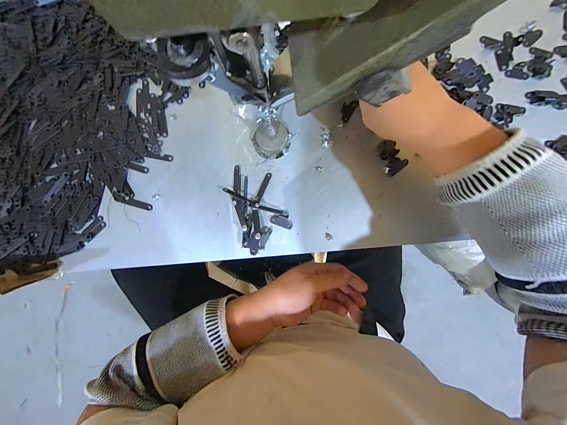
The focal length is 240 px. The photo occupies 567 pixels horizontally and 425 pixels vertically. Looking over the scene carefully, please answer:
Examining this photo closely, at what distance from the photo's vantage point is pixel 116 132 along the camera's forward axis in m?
0.325

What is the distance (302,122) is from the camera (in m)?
0.315

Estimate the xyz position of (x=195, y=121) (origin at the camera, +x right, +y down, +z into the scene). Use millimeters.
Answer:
(-117, -121, 324)

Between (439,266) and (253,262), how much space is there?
0.901 meters

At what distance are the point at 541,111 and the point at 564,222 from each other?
223 mm

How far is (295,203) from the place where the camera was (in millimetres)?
315

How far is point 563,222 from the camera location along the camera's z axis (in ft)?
0.582

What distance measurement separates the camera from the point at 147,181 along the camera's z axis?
32.3 cm

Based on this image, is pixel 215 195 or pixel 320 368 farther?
pixel 215 195

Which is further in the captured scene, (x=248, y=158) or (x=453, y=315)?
(x=453, y=315)

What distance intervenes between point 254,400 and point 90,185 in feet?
1.088

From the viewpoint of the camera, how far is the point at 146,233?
1.066 feet

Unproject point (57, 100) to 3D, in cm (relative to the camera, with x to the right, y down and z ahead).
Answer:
(-30.7, -15.2, 33.1)

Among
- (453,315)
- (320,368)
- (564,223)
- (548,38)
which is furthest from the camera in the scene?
(453,315)

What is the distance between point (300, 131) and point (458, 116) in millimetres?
169

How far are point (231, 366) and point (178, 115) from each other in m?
0.317

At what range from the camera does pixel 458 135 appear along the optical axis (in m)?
0.206

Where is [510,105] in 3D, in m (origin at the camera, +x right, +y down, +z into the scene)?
(0.288, -0.137, 0.309)

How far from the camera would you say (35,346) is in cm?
124.4

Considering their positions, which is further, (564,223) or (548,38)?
(548,38)

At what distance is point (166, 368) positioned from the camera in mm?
279

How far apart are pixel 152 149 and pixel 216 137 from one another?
88mm

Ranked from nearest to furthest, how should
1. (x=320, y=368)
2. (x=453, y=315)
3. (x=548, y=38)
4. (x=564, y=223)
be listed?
(x=564, y=223) → (x=320, y=368) → (x=548, y=38) → (x=453, y=315)
